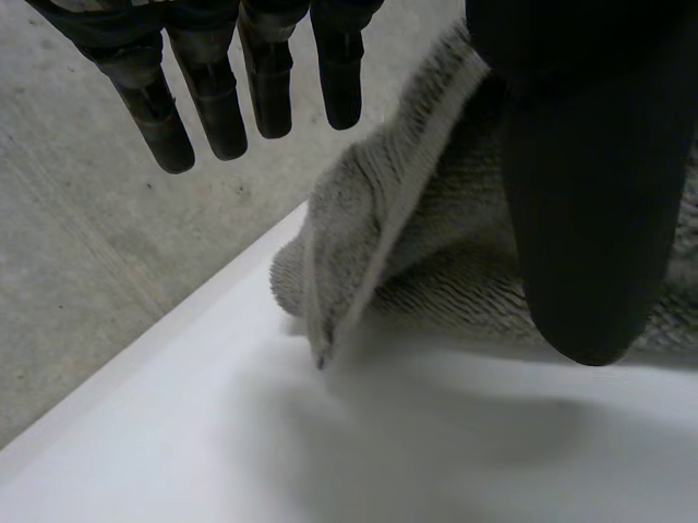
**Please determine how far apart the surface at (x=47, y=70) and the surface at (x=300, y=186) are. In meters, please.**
My estimate is 0.375 meters.

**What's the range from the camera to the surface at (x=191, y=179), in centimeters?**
Around 62.4 centimeters.

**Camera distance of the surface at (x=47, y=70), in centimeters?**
52.5 centimeters, roughly.

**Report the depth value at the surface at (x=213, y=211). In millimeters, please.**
The camera is 640 millimeters from the surface at (x=213, y=211).

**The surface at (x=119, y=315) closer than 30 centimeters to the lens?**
no

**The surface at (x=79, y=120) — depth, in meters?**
I'd estimate 0.542 meters.

